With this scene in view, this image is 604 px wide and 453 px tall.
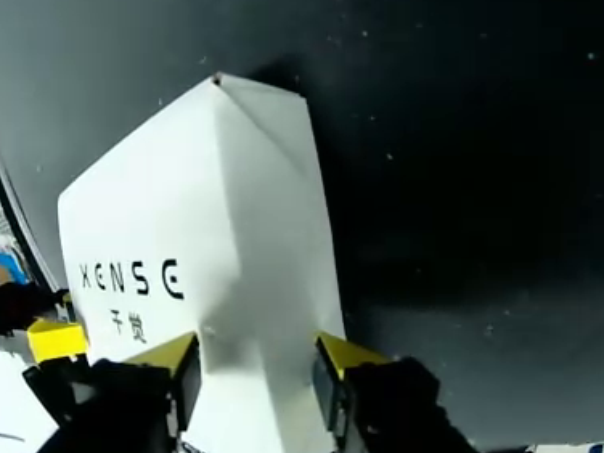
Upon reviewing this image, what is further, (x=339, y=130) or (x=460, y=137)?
(x=339, y=130)

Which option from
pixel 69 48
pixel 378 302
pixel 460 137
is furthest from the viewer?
pixel 69 48

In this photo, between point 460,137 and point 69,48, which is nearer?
point 460,137

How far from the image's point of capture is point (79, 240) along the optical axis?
17.2 centimetres

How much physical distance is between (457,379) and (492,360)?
0.023m

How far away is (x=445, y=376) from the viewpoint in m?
0.141

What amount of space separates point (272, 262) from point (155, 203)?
0.156 ft

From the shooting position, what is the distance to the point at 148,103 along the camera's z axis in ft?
0.526

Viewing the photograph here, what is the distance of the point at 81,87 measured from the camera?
0.191 metres

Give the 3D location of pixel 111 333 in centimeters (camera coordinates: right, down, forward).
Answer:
(-10.6, 6.3, 16.3)

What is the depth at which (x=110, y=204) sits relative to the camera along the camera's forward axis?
13.4 cm

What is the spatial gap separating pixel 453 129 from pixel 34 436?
3.642 m

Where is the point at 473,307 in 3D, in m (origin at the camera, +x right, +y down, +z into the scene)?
(0.068, 0.032, 0.119)

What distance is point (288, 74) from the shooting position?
0.114 metres

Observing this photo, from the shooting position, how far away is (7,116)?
34.9 cm

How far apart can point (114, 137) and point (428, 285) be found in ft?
0.667

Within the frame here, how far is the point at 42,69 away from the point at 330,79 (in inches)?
11.23

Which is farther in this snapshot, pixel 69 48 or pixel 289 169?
pixel 69 48

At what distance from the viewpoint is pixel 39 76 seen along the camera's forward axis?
22.7 centimetres

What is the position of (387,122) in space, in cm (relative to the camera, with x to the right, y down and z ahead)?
(2.9, -3.3, 10.5)

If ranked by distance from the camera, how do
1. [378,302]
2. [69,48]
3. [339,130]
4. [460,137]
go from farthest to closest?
[69,48], [378,302], [339,130], [460,137]

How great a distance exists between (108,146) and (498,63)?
9.08 inches

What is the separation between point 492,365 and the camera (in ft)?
0.409
